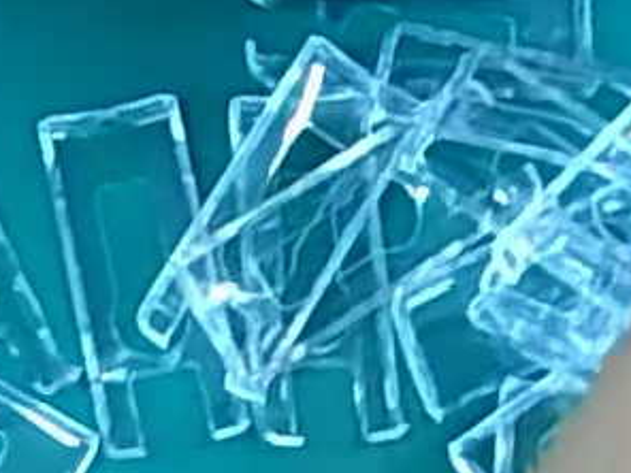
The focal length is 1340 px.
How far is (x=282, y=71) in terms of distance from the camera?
415mm

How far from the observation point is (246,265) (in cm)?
40.4

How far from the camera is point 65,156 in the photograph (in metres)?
0.413

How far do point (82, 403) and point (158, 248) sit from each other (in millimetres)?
53

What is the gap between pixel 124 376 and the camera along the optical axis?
0.393 m

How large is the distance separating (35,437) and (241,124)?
115mm

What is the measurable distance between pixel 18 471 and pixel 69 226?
7.6cm

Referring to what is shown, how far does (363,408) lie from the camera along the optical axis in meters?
0.403

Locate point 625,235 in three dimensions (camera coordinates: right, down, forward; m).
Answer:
(0.091, 0.000, 0.408)

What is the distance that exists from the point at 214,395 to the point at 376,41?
126mm

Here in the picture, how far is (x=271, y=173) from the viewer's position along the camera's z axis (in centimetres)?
40.8

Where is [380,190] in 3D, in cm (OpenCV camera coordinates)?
(2.0, -1.4, 41.6)

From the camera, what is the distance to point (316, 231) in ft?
1.352

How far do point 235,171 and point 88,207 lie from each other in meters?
0.047

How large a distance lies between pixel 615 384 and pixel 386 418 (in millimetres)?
122

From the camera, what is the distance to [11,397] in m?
0.390

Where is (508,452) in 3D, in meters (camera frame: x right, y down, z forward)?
(0.056, 0.063, 0.396)

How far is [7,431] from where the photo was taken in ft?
1.273
